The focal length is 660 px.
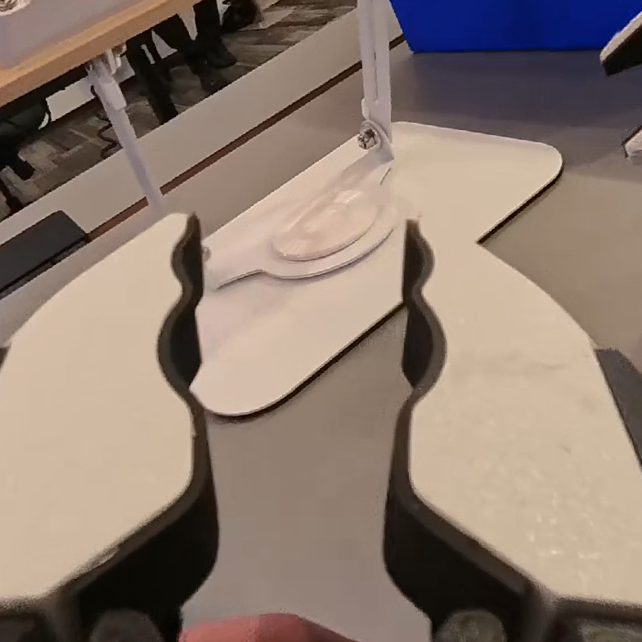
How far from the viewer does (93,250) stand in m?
0.48

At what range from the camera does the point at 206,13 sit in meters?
3.87

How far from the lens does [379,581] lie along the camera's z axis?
0.21m

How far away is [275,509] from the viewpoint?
24.2 centimetres

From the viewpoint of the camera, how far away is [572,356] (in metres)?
0.09

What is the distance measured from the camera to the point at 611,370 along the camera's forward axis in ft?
0.30

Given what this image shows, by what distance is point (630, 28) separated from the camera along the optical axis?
190 mm

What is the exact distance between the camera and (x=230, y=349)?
319 mm
